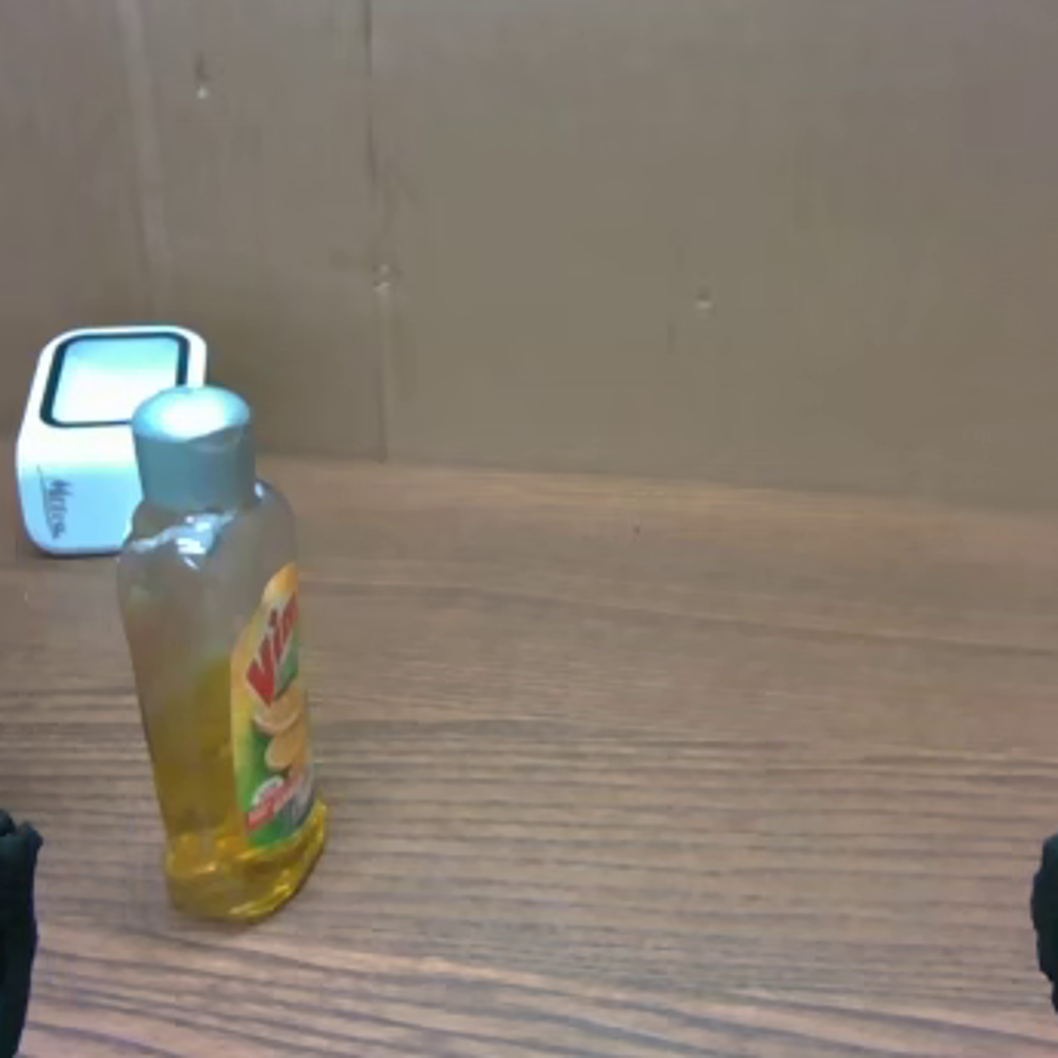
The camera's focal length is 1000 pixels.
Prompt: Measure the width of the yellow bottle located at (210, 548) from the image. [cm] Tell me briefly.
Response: 4.6 cm or so.

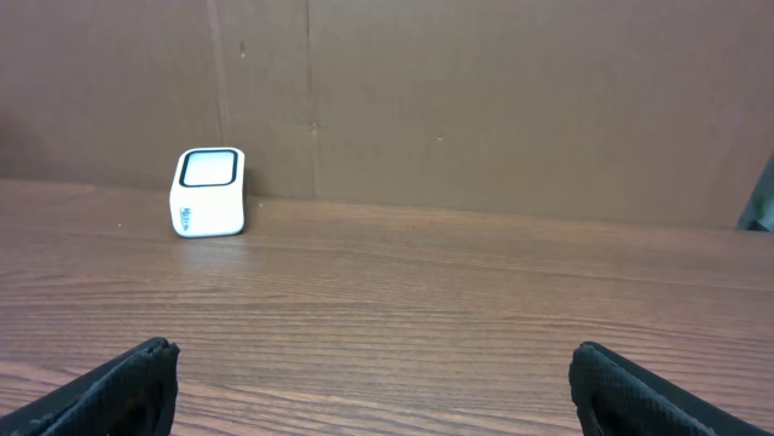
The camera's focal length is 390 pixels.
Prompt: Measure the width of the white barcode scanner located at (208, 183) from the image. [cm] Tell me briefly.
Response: 9.0 cm or so.

